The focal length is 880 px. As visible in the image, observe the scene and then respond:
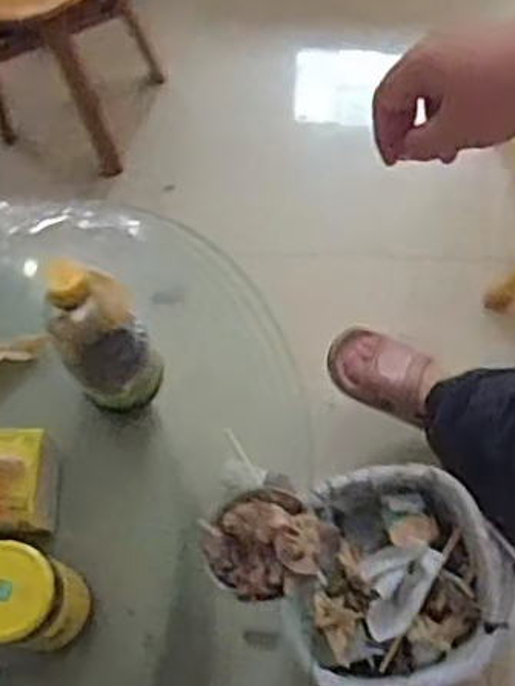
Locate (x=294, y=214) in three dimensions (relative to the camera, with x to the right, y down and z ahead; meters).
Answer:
(0.062, -0.202, 1.459)

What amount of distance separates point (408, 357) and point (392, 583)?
1.059 ft

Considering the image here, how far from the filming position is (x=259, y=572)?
78.1 cm

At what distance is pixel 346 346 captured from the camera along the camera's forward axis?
1.169 meters

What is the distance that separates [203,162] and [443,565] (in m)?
0.830

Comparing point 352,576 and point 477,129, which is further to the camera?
point 352,576

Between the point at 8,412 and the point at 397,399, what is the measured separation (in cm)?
50.5

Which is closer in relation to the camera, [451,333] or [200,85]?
[451,333]

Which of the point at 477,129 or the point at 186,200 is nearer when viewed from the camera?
the point at 477,129

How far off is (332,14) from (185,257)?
0.660 metres

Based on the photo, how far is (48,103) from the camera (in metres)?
1.440

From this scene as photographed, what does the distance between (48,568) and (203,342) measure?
2.161 ft

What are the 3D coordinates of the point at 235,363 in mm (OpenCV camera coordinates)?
(-32, 36, 1368)

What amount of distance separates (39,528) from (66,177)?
30.48 inches

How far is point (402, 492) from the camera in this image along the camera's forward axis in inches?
40.08

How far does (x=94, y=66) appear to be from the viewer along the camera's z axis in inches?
58.18

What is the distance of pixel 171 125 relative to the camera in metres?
1.533

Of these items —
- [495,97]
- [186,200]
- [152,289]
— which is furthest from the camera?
[186,200]

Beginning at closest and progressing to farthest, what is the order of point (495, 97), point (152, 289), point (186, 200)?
point (495, 97) < point (152, 289) < point (186, 200)

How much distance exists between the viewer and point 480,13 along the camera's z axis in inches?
69.96

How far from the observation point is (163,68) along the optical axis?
61.35 inches

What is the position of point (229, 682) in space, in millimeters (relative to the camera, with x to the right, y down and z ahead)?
(-37, 449, 1116)

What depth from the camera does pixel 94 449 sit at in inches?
37.56
